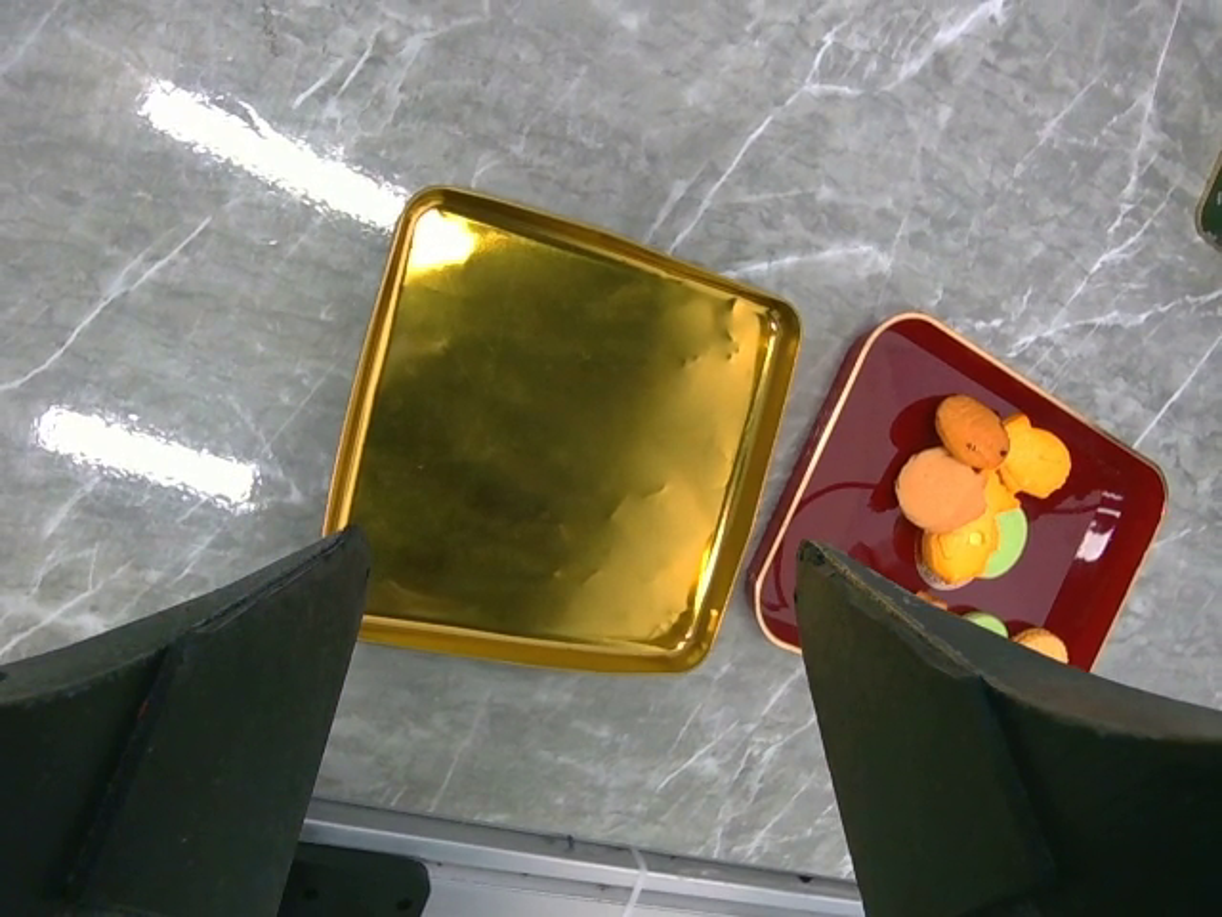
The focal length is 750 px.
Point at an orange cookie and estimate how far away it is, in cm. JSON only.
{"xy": [974, 434], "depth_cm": 36.0}
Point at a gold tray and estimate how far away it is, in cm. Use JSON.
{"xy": [562, 421], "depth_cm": 31.2}
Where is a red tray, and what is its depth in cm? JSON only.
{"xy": [1093, 530], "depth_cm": 42.9}
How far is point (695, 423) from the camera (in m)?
0.332
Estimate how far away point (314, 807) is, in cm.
31.0
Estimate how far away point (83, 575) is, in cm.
26.5
